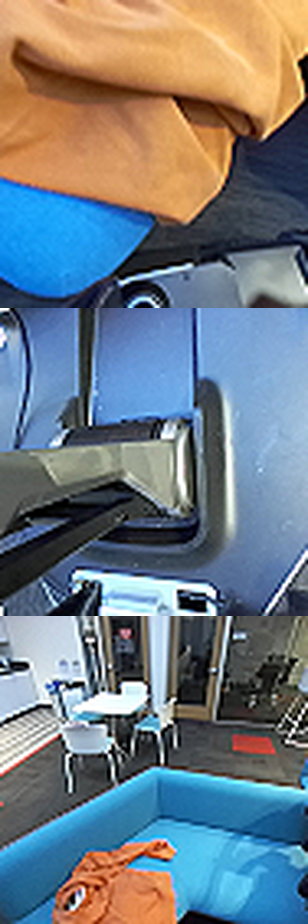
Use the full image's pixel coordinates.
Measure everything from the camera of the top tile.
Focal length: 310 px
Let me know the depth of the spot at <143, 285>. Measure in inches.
The distance from the camera to the spot at <143, 285> is 18.4 inches.
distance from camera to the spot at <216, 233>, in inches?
In this image, the depth of the spot at <216, 233> is roughly 32.9 inches.
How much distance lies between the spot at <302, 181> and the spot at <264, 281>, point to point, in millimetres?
From the spot at <302, 181> to the spot at <264, 281> it is 475 millimetres.
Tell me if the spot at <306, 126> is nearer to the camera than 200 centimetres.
yes
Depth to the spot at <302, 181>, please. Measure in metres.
In this image, the depth of the spot at <302, 181> is roughly 0.950 metres.
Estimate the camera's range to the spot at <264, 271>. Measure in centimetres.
The camera sees the spot at <264, 271> at a depth of 58.7 centimetres.
